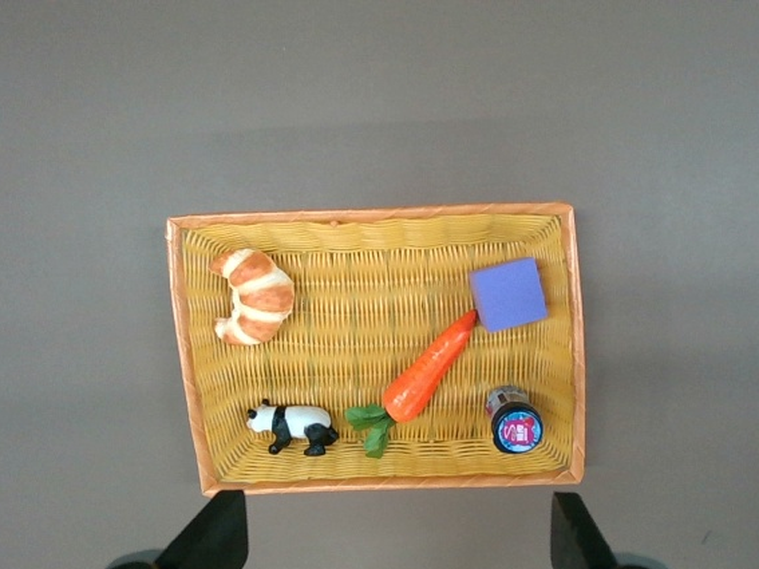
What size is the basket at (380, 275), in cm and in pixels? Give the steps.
Actual span ≈ 40.0 cm
Edge pixels: (180, 356), (583, 341)
Apparent span = √((583 − 180)² + (356 − 341)²) = 403 px
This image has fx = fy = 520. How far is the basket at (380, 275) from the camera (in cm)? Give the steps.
Distance from the camera = focal length × actual span ÷ apparent span = 520 × 40.0 ÷ 403 = 51.6 cm
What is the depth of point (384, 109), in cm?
54.6
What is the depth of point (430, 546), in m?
0.608
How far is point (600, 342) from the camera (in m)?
0.580
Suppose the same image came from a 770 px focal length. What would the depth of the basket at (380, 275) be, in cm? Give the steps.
Distance from the camera = focal length × actual span ÷ apparent span = 770 × 40.0 ÷ 403 = 76.4 cm
